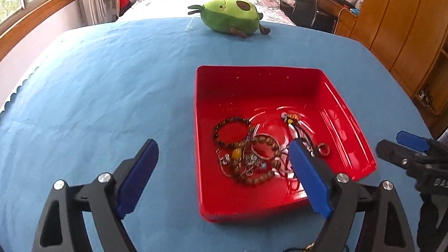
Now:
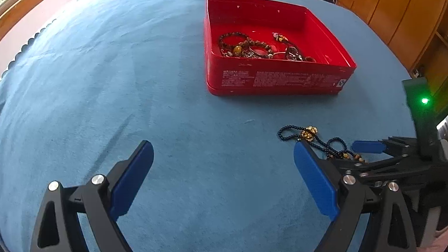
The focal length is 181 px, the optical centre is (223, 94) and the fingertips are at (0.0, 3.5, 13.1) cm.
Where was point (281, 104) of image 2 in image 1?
[285, 222]
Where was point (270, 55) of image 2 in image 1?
[277, 159]
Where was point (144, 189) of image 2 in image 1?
out of view
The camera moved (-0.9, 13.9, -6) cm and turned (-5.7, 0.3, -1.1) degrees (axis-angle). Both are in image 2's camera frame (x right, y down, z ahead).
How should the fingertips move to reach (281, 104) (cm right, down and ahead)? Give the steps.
Match in image 1: (285, 222)
Lens distortion: too large to triangulate
Depth ≈ 26.4 cm
Right of the camera ≈ 8.8 cm
Down from the camera ≈ 1.4 cm
Offset = (right, down, depth) − fingertips = (8.8, 1.4, 26.4) − (0.0, 3.5, 13.1) = (8.8, -2.1, 13.3) cm
Between the fingers? no
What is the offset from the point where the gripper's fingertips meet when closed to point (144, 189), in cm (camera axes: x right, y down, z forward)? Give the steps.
Match in image 1: out of view, so can't triangulate
Depth ≈ 16.5 cm
Right of the camera ≈ -8.6 cm
Down from the camera ≈ 10.4 cm
Offset = (right, down, depth) − fingertips = (-8.6, 10.4, 16.5) − (0.0, 3.5, 13.1) = (-8.6, 6.9, 3.4) cm
Between the fingers? no
